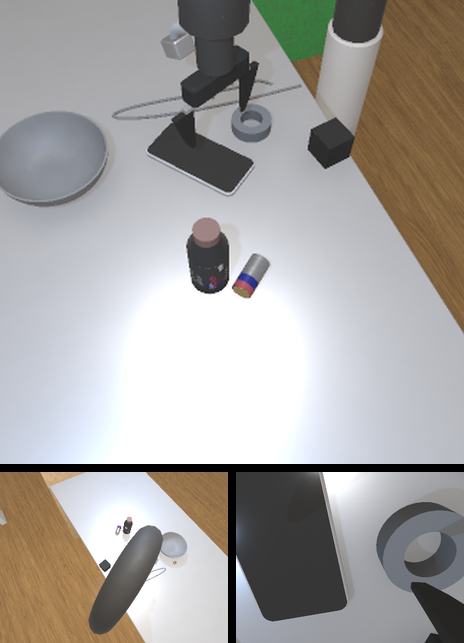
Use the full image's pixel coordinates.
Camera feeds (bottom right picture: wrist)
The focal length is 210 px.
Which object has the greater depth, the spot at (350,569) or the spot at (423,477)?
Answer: spot at (350,569)
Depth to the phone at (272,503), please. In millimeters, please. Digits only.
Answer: 122
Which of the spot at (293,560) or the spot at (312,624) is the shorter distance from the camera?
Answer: spot at (293,560)
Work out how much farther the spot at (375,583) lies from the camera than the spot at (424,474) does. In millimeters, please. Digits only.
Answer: 37
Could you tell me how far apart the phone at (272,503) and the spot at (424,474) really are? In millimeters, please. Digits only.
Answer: 95
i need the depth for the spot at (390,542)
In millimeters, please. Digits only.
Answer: 131
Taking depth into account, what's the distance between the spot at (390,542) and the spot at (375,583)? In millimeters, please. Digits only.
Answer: 48
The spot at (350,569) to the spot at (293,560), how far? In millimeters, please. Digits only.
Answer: 43
